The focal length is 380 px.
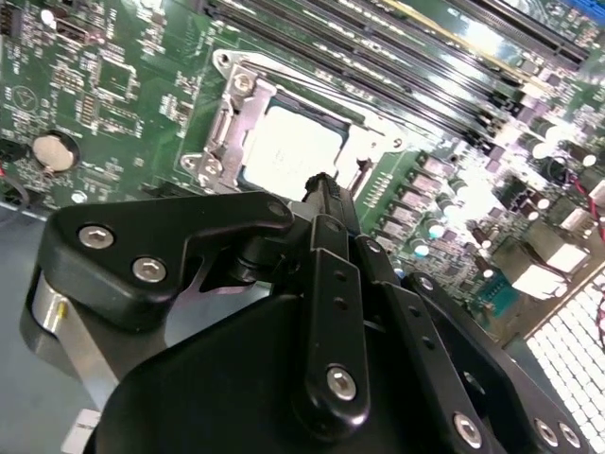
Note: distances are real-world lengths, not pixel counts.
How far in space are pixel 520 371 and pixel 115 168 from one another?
205 millimetres

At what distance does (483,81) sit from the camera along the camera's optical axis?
0.176 metres

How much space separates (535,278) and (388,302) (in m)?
0.148

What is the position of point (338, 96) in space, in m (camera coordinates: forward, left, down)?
(0.181, -0.018, -0.062)

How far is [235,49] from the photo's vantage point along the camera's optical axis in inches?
6.80

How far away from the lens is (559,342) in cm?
19.7

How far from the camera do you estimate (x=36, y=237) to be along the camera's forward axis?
0.202 metres

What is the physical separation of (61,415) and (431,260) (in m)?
0.202

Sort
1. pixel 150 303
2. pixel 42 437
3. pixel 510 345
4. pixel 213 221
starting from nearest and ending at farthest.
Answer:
pixel 150 303
pixel 213 221
pixel 42 437
pixel 510 345

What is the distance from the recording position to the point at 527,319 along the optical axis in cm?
21.8

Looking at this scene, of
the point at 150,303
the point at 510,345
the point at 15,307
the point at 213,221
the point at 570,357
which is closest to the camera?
the point at 150,303

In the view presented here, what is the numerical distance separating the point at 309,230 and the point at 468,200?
130mm

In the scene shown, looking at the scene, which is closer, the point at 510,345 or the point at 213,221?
the point at 213,221

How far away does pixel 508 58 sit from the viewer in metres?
0.172

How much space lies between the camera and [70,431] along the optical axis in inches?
5.43

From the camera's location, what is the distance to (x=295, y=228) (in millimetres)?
120

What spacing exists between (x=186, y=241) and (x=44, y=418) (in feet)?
0.364

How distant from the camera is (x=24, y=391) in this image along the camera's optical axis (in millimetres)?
142

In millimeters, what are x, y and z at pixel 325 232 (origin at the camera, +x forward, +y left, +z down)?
(117, -8, 3)

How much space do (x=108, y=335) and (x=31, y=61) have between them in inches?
6.83

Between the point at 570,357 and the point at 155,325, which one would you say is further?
the point at 570,357

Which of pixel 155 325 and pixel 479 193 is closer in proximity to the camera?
pixel 155 325

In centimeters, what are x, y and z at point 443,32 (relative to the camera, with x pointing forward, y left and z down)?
(16.7, -6.4, -8.6)
